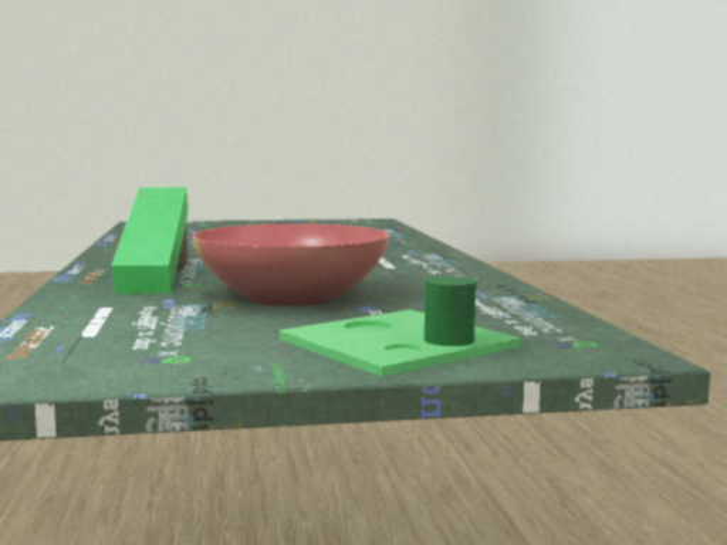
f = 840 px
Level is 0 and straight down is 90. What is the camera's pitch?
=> About 9°
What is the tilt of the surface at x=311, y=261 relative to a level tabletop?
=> About 69°
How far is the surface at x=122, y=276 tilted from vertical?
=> About 21°
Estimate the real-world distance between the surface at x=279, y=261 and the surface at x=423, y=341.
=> About 204 mm
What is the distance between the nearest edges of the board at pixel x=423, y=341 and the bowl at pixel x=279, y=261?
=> About 74 mm
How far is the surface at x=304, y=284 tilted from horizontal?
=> About 45°
